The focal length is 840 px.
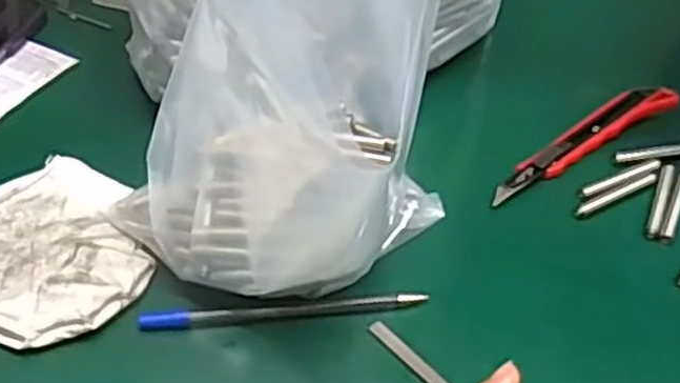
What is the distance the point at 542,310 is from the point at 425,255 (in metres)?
0.068

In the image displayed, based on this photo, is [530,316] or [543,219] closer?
[530,316]

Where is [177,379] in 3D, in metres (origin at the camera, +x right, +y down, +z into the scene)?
(-0.077, 0.089, 0.395)

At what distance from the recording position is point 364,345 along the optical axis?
410mm

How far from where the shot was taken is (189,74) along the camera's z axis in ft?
1.136

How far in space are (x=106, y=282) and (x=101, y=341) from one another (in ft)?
0.093

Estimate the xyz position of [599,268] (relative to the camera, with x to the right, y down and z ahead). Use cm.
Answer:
(14.1, 4.2, 45.4)

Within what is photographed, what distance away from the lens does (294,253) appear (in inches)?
14.14

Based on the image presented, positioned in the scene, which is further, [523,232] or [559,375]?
[523,232]

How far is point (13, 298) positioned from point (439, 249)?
0.723 feet

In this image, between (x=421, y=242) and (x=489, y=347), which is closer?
(x=489, y=347)

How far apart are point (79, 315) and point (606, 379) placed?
256 millimetres

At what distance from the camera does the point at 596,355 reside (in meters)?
0.415

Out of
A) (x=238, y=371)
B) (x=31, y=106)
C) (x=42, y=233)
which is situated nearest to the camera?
(x=238, y=371)

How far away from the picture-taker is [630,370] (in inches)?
16.09

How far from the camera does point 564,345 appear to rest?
16.48 inches

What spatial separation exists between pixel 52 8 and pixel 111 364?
1.007 ft

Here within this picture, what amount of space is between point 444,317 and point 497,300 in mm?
33

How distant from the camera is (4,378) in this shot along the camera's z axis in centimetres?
39.1

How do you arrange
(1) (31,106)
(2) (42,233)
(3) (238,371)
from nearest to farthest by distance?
(3) (238,371) → (2) (42,233) → (1) (31,106)

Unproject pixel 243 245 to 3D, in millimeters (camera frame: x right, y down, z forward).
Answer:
(-44, 24, 378)

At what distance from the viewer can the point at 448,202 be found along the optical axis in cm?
48.5

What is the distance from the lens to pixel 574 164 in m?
0.501
